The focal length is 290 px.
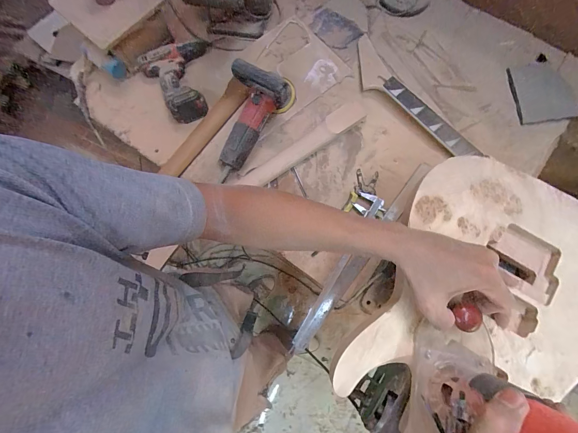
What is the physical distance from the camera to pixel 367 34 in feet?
2.66

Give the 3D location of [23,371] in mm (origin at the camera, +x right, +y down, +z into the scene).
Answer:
(-153, 89, 166)

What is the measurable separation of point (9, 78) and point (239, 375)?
1742 millimetres

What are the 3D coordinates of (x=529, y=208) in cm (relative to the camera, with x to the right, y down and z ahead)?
(31.9, -1.1, 38.4)

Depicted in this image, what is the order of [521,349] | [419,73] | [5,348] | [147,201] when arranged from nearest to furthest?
1. [5,348]
2. [147,201]
3. [521,349]
4. [419,73]

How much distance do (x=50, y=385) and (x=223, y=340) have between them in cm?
25.6

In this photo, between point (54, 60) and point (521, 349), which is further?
point (54, 60)

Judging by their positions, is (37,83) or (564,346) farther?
(37,83)

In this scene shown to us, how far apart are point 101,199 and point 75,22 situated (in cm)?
65.9

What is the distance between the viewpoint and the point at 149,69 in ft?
2.46

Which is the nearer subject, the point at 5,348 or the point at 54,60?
the point at 5,348

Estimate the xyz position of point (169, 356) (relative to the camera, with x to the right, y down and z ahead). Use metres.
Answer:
(-0.133, 0.156, 0.322)

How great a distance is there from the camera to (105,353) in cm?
22.7

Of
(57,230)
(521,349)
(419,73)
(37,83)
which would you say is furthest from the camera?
(37,83)

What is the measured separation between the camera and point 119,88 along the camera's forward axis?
2.466ft

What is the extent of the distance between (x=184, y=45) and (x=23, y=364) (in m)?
0.81

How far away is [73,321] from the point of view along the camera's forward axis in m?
0.20

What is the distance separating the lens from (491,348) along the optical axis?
341 millimetres

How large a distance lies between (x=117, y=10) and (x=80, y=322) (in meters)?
0.79

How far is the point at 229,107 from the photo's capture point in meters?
0.74

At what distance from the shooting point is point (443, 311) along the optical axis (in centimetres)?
31.1

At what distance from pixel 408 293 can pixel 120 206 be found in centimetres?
33.9

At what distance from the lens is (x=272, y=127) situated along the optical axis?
0.75 metres
